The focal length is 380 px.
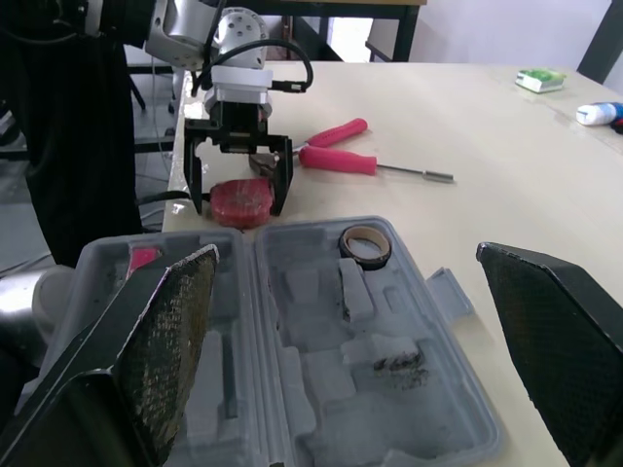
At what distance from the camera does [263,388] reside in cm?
21.6

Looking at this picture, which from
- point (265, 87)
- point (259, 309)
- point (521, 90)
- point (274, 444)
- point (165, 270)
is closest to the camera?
point (165, 270)

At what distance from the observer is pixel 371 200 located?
1.302 ft

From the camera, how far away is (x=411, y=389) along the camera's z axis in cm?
23.2

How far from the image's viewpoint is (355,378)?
234mm

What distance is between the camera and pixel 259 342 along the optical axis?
237 mm

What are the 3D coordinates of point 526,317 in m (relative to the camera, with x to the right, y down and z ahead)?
(0.045, 0.017, 0.080)

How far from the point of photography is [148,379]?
0.201ft

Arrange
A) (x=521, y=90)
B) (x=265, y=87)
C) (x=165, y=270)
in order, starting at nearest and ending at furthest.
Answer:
(x=165, y=270)
(x=265, y=87)
(x=521, y=90)

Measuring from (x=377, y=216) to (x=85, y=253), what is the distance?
0.773 ft

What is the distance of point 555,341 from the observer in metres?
0.07

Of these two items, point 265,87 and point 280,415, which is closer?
point 280,415

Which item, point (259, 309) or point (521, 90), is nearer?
point (259, 309)

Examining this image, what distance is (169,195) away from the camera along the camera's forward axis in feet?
1.19

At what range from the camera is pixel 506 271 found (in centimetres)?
8.9

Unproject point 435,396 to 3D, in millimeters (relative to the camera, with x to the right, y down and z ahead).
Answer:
(74, 97, 230)

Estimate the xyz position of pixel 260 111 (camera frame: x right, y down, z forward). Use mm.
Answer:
(-46, -111, 343)

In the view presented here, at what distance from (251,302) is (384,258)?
114 mm

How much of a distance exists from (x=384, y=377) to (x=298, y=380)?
56 millimetres

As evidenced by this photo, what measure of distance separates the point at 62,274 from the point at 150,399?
0.34m

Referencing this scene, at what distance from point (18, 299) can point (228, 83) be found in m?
0.25

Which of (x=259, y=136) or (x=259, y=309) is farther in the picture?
(x=259, y=136)
